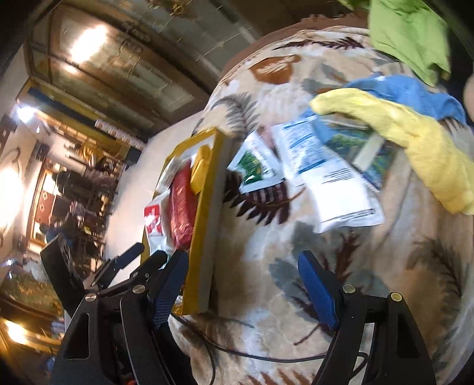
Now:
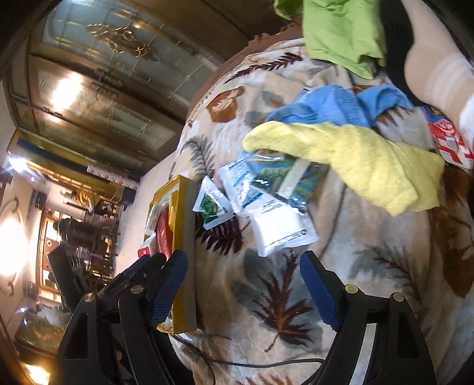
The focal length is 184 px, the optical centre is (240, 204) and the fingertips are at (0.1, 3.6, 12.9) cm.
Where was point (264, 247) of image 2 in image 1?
[321, 222]
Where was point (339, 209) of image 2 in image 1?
[404, 196]
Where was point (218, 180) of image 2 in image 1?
[269, 138]
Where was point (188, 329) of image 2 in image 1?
[198, 310]
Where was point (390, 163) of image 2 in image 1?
[459, 163]
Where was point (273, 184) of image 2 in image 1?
[349, 152]
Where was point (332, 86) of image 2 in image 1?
[413, 78]
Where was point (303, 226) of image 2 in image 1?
[371, 205]
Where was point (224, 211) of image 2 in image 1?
[272, 174]
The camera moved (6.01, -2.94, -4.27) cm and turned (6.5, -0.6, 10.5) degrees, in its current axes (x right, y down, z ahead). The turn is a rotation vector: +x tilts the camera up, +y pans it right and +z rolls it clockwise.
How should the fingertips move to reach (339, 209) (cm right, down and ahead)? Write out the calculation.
In image 1: (404, 196)
Lens distortion: too large to triangulate
Depth by eye ≈ 17.2 cm
Right of the camera ≈ 10.3 cm
Down from the camera ≈ 0.6 cm
From the fingertips = (right, down, depth) - fingertips = (10.3, 0.6, 17.2) - (0.1, 3.6, 12.9) = (10.2, -3.0, 4.3) cm
Would closing now pinch that exact spot? no
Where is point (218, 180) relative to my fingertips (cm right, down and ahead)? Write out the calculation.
In image 1: (269, 138)
Lens distortion: small
Without the rotation = (269, 138) rotated by (-6.5, 0.6, -10.5) degrees = (260, 156)
Parallax in x = 260 - 218 = 42 px
Pixels from centre = 260 - 240 = 20 px
Depth = (focal length * move right - pixels from centre * move ahead) / parallax = (184 * 6.01 - 20 * (-4.27)) / 42 = (1105.84 - (-85.4)) / 42 = 1191.24 / 42 = 28.4 cm
Right of the camera = (x - centre x) * depth / focal length = (218 - 240) * 28.4 / 184 = -3.4 cm
Down from the camera = (y - centre y) * depth / focal length = (180 - 204) * 28.4 / 184 = -3.7 cm
From the fingertips = (right, down, depth) - fingertips = (-3.4, -3.7, 28.4) - (0.1, 3.6, 12.9) = (-3.5, -7.3, 15.5) cm
Would closing now pinch that exact spot? no
